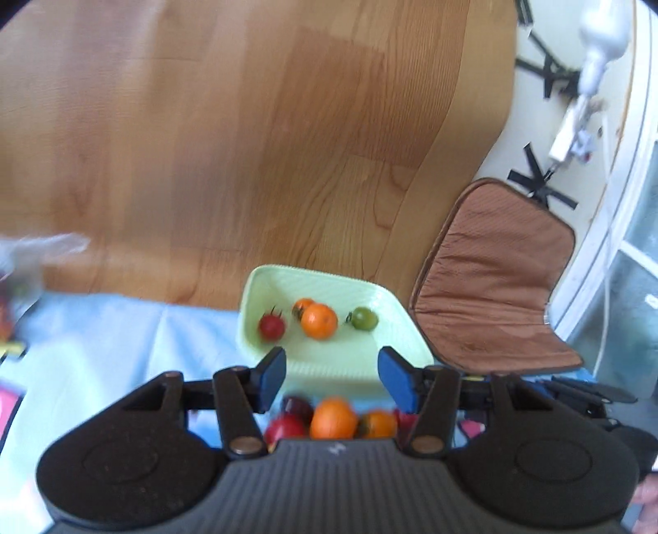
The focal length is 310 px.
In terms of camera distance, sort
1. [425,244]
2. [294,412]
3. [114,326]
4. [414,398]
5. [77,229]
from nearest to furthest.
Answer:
1. [414,398]
2. [294,412]
3. [114,326]
4. [77,229]
5. [425,244]

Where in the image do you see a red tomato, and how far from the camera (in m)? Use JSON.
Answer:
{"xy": [271, 325], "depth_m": 0.297}

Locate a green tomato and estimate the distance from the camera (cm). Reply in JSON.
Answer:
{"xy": [364, 318], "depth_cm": 36.3}

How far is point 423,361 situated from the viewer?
26.6 cm

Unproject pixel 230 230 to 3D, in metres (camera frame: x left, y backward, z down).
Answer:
(0.121, -0.333, -0.060)

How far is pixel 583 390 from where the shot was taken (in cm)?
16.7

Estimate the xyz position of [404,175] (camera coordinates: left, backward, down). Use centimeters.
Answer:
(-8.0, -34.1, -12.7)

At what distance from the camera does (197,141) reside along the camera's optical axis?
0.262m

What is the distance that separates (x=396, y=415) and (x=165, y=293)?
27.8 cm

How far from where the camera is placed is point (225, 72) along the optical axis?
0.228m

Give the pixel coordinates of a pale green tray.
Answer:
[329,365]

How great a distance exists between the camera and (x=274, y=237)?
1.162 feet

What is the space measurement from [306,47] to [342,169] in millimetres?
141

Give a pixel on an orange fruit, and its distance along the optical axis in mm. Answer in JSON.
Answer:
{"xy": [318, 321], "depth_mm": 313}

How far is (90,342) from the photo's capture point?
0.212 m

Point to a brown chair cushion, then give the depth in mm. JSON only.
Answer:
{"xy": [498, 279], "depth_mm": 465}

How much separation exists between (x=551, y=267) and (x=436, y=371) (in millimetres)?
563

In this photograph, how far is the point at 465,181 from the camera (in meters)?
0.369

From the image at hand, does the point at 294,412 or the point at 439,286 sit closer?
the point at 294,412

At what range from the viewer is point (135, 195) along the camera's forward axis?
27.6cm

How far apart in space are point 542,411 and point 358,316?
30.3cm

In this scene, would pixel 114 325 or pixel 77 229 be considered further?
pixel 77 229
